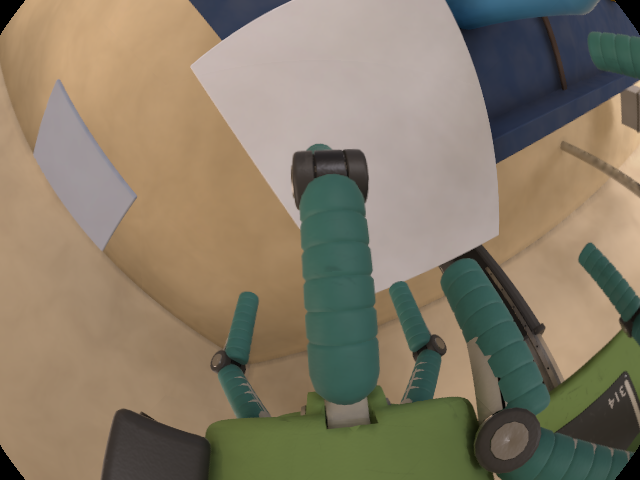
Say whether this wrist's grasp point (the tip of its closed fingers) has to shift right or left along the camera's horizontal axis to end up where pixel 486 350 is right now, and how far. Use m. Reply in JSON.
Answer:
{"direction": "right", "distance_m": 0.035}

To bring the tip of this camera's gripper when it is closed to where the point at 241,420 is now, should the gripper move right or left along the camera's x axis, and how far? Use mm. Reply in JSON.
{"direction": "left", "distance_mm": 18}

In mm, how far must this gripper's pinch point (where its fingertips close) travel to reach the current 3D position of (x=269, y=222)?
1053

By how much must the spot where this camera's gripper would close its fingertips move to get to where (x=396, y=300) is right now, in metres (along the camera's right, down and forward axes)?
(0.046, 0.027, 0.004)

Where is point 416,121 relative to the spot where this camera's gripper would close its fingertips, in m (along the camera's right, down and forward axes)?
(0.071, -0.100, 0.015)

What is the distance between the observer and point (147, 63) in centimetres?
61.3

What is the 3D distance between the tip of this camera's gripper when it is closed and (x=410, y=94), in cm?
13.3

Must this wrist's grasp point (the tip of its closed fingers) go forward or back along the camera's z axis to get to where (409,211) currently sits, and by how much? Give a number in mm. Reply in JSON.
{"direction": "forward", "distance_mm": 60}

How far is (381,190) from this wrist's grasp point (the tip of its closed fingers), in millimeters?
85

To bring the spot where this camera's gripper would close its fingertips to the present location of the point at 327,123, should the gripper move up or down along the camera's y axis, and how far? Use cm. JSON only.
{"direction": "up", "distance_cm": 9.3}

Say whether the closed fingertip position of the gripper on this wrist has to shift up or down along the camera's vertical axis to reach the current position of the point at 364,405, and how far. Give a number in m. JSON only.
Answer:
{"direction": "down", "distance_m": 0.021}

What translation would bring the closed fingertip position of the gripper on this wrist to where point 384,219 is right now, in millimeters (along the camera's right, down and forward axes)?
(55, -29, 64)

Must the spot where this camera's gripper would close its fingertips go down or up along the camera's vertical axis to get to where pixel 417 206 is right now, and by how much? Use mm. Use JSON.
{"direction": "up", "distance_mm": 40}

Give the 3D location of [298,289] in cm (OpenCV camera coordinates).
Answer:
(-13.7, 31.6, 143.7)

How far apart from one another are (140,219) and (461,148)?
1523 mm

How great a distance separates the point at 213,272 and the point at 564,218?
9.385 feet

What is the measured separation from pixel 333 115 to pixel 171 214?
4.133 feet

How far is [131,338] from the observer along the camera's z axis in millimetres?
1162

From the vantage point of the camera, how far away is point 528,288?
113.7 cm

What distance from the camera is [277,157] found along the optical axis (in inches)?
6.33
